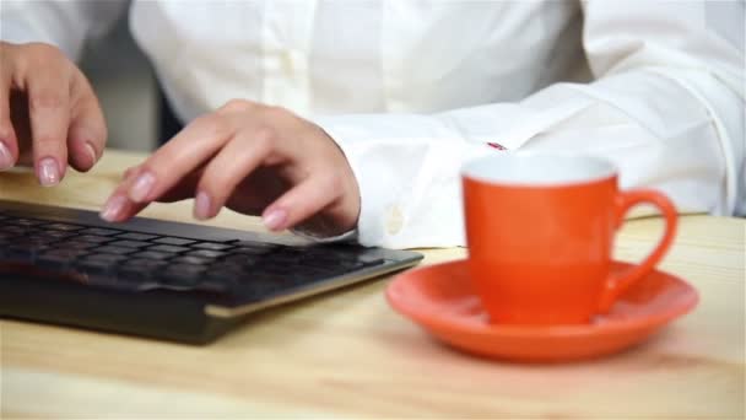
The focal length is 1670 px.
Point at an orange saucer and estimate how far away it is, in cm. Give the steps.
Location: (568, 342)
Endpoints: (389, 302), (696, 305)
Apparent size = √((696 - 389)² + (305 - 302)²) = 307 px
Physical size ≈ 14.0 cm
Distance from the camera = focal length · physical size / apparent size = 1670 · 14.0 / 307 = 76.2 cm
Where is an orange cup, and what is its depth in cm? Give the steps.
Location: (550, 236)
Endpoints: (466, 221), (663, 253)
Apparent size = √((663 - 466)² + (253 - 221)²) = 200 px
Physical size ≈ 9.0 cm
Distance from the camera = focal length · physical size / apparent size = 1670 · 9.0 / 200 = 75.2 cm
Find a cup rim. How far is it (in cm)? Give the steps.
Location: (547, 171)
Endpoints: (460, 170), (617, 170)
Apparent size = 617 - 460 = 157 px
Physical size ≈ 7.3 cm
Distance from the camera = focal length · physical size / apparent size = 1670 · 7.3 / 157 = 77.6 cm
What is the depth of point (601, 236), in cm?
75.0
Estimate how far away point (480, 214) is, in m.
0.751
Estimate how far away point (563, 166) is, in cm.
77.1
